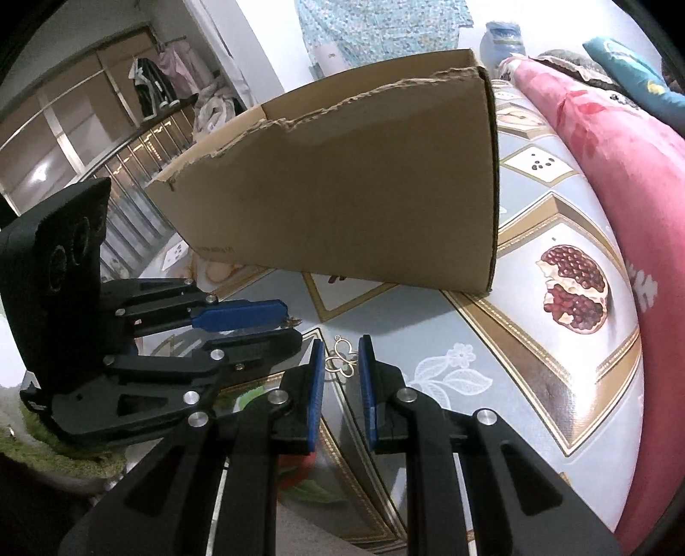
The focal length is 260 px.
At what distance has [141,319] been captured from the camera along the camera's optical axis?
125 millimetres

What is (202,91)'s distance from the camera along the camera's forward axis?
5.264ft

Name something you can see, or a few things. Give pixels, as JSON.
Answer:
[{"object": "gold wire clasp", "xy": [341, 364]}]

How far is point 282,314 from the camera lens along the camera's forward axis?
0.17m

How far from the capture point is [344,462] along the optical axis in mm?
102

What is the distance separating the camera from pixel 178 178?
0.16 metres

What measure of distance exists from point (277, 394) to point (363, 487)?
64 millimetres

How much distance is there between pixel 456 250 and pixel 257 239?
137 millimetres

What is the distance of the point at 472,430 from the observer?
0.06m

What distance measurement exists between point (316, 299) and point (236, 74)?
209.7 cm

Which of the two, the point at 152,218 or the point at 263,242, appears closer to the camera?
the point at 263,242

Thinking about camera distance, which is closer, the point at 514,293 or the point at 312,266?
the point at 514,293

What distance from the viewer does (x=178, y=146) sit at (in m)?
2.08

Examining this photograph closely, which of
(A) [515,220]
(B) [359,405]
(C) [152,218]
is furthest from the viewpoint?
(C) [152,218]

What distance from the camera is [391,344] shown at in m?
0.14

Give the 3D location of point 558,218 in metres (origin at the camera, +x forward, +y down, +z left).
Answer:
(0.134, -0.045, -0.155)

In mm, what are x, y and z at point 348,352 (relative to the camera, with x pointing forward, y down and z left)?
(142, 39, -5)

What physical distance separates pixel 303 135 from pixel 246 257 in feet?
0.48
